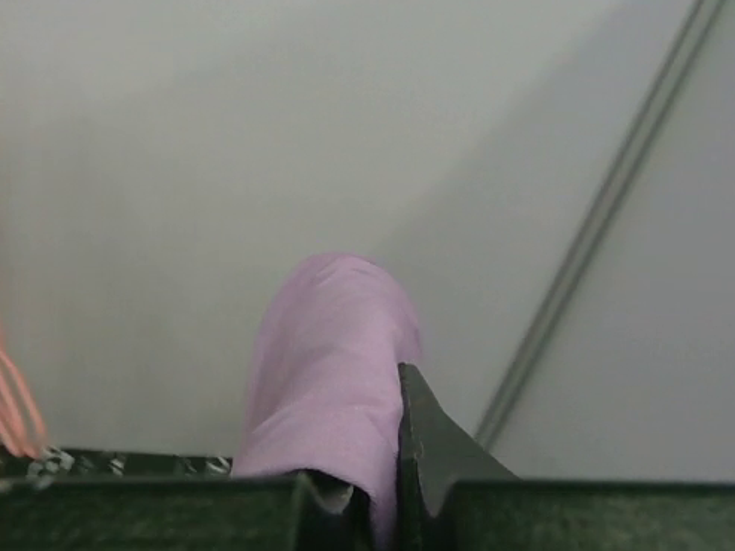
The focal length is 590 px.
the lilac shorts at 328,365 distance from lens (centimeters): 12.9
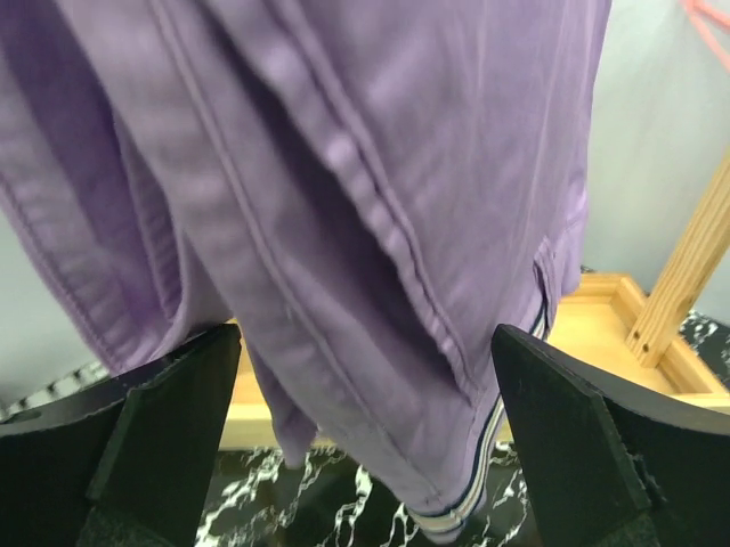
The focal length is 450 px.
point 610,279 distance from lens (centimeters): 63.5
